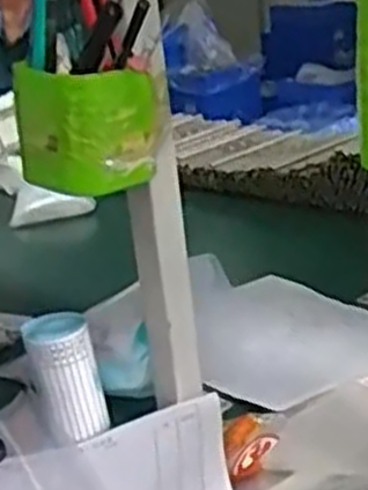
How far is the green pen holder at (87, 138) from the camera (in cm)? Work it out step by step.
Edges: (18, 128), (162, 128)
True size ≈ 10.1 cm
Size in the image = 162 - 18 = 144 px
Focal length ≈ 880 px
Distance from the camera = focal length · true size / size in the image = 880 · 10.1 / 144 = 61.7 cm
